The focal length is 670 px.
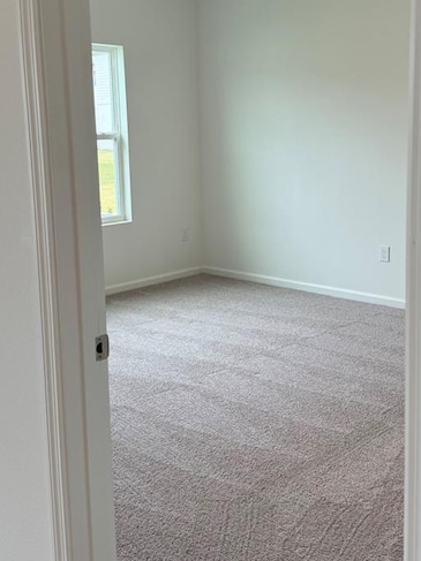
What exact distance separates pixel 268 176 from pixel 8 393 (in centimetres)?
419

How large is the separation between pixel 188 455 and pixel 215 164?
3.49 metres

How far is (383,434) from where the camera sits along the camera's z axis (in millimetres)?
3006

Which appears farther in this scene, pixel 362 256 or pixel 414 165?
pixel 362 256

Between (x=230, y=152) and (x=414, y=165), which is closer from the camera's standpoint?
(x=414, y=165)

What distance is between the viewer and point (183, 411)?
3.30m

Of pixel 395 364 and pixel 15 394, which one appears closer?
pixel 15 394

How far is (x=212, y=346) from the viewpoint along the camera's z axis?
13.9 feet

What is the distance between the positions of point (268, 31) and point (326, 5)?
0.56 metres

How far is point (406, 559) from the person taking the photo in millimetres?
953

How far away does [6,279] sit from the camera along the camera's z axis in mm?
1537

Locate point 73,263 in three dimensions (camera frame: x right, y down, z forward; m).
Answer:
(-0.29, -0.04, 1.40)

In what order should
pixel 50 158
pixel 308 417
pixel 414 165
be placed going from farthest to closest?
pixel 308 417 > pixel 50 158 > pixel 414 165

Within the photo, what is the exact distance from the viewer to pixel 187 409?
10.9 ft

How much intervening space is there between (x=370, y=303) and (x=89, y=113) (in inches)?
159

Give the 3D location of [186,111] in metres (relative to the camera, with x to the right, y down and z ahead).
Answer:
(-0.21, -1.48, 5.80)

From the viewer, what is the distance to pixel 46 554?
1.60 m

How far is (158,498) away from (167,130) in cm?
377

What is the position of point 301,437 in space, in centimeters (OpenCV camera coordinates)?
(40, 68, 301)

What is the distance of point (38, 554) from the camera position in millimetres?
1627

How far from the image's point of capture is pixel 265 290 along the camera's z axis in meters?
5.55

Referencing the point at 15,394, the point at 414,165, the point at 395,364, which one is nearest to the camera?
the point at 414,165

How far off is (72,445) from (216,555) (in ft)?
3.18
